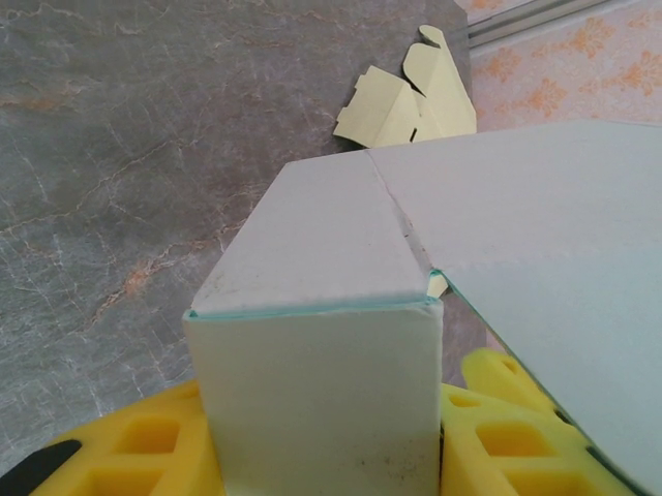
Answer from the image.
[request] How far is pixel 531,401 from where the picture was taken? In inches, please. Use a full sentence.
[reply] Relative to the camera, pixel 531,401 sits at a depth of 6.0 inches.
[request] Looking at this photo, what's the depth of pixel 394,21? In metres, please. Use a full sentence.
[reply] The distance from the camera to pixel 394,21 is 0.462 metres.
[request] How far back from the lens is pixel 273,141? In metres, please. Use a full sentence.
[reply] Seen from the camera, pixel 273,141 lies at a depth of 0.313 metres.
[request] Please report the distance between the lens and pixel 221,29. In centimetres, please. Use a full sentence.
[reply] Pixel 221,29 is at a depth of 27.8 centimetres.
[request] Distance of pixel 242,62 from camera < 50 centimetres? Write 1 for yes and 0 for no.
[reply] 1
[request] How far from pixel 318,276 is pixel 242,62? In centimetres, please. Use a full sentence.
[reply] As the crow flies, pixel 242,62 to pixel 318,276 is 27.3 centimetres.
